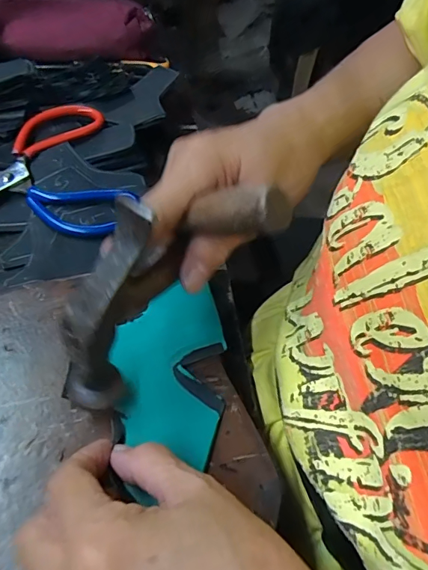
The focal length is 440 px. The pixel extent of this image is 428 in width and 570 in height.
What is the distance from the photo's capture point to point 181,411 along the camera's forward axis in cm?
25.2

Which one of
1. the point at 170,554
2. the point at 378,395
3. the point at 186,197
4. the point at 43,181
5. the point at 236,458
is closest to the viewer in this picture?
the point at 170,554

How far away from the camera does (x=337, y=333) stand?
21.7 cm

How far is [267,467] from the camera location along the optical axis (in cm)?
23.7

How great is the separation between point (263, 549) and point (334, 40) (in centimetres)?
219.6

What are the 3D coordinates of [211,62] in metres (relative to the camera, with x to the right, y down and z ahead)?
(-0.014, -0.992, 1.880)

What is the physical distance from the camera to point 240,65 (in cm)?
193.4

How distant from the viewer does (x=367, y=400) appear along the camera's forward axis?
194 mm

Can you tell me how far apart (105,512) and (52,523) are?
0.026 m

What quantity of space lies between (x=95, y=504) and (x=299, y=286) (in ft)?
0.540

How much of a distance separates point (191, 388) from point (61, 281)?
0.126 metres

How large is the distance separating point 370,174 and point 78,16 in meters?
0.503

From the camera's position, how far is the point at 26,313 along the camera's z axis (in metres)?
0.288

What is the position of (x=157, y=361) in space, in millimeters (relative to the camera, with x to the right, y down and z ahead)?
(-35, 46, 267)

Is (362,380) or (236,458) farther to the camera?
(236,458)

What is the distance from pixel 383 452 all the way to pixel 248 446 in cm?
8.1

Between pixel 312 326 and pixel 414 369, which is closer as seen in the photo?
pixel 414 369

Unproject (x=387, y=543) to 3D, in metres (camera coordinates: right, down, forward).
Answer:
(0.067, 0.100, 0.180)

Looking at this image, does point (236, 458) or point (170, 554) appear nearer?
point (170, 554)

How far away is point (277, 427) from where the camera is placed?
0.933 ft

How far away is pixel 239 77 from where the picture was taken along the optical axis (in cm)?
195.5

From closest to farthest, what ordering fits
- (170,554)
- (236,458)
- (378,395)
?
(170,554)
(378,395)
(236,458)

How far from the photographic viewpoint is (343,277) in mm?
215
